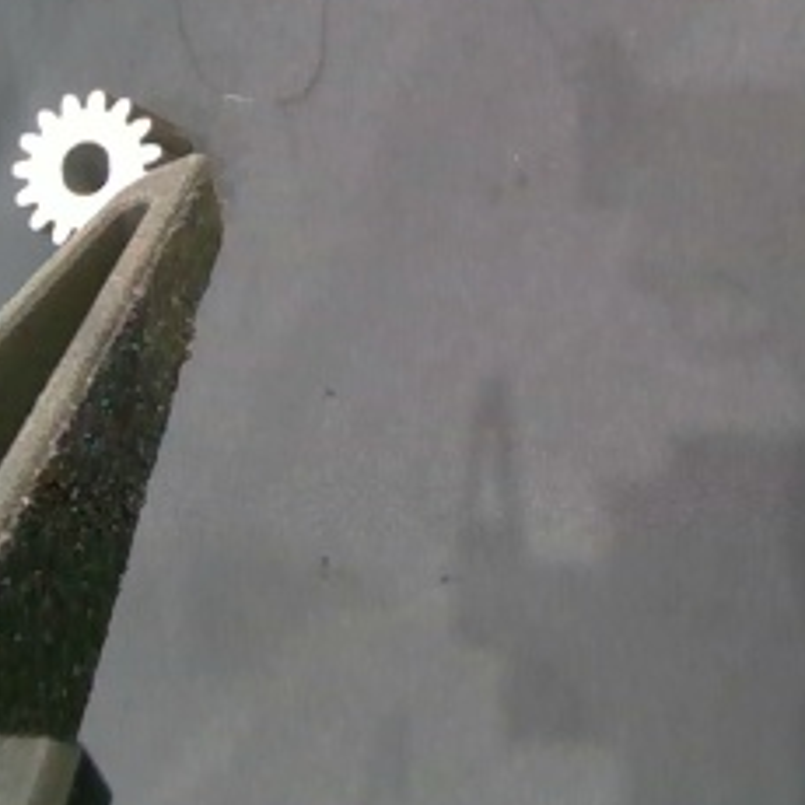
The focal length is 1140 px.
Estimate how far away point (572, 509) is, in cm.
29.4
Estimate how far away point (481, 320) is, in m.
0.30
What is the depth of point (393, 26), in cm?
32.1
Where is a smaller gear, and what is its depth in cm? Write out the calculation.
Location: (89, 148)
Endpoints: (18, 206), (131, 111)
Span in pixels = sqrt((131 - 18)^2 + (206 - 111)^2) = 148 px
Physical span ≈ 3.9 cm
Depth = focal length * physical span / span in pixels = 1140 * 3.9 / 148 = 30.0 cm
